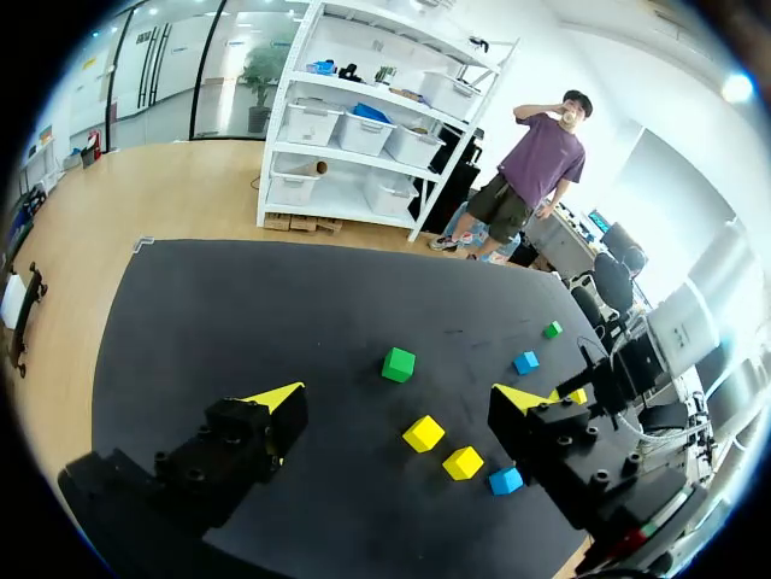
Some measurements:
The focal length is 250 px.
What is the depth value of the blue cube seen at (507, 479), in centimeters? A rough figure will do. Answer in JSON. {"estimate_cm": 23}
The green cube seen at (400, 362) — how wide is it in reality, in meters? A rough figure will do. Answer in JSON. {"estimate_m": 0.03}
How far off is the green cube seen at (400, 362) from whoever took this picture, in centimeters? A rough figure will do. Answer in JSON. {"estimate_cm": 30}
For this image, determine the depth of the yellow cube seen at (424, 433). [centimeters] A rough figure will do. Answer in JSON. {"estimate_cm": 25}
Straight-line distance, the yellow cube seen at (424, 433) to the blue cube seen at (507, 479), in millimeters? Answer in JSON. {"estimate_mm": 133}
